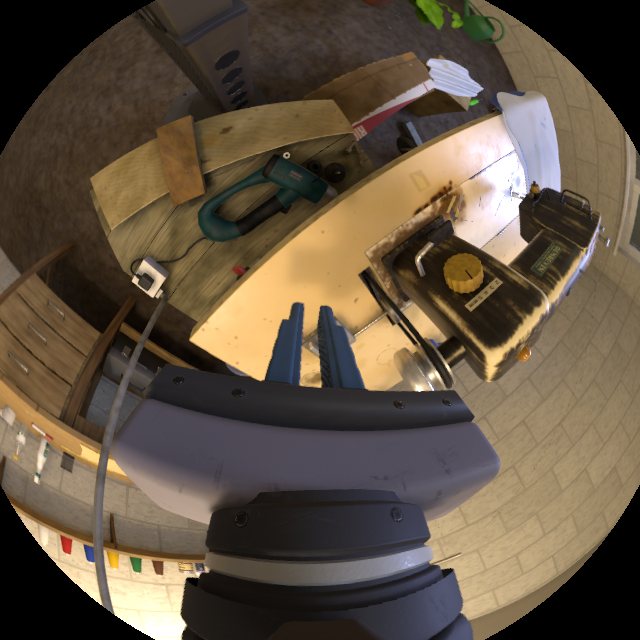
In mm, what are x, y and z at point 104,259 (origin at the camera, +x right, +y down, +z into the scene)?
(-1219, -342, 756)

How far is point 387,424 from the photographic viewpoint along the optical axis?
0.064 m

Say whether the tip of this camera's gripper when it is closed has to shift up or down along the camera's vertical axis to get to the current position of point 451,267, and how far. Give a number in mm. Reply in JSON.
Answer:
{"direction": "up", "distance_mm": 62}

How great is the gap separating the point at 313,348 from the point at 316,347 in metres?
0.012

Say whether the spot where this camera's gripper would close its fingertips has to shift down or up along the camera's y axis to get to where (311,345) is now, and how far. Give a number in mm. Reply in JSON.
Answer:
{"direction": "down", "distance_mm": 51}

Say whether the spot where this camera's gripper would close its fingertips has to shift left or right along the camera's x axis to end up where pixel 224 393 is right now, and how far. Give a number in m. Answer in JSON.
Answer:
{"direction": "left", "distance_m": 0.024}

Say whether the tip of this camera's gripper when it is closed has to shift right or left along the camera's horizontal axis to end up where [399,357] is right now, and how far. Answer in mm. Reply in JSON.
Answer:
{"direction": "right", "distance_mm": 106}

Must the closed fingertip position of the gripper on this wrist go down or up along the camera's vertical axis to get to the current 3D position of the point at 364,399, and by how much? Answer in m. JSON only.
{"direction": "down", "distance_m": 0.034}

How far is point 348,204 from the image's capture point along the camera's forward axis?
284mm

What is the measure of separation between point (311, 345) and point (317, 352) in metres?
0.020

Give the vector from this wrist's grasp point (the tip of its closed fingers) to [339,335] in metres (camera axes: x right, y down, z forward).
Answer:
(0.022, 0.015, -0.061)

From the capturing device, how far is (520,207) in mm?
233

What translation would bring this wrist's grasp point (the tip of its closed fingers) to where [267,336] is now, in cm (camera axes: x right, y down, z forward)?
(-9.0, 3.5, 19.1)

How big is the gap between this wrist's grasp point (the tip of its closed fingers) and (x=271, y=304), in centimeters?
16.9

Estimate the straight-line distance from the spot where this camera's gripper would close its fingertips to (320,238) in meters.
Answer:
0.155

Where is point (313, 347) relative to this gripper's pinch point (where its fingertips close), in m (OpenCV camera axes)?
(-0.003, 0.055, 0.187)

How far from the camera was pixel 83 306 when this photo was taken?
32.86 inches

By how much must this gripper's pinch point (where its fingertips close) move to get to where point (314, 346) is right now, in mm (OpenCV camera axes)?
(-1, 54, 193)

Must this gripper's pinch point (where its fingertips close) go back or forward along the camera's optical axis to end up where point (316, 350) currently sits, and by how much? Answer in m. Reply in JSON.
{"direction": "forward", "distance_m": 0.193}
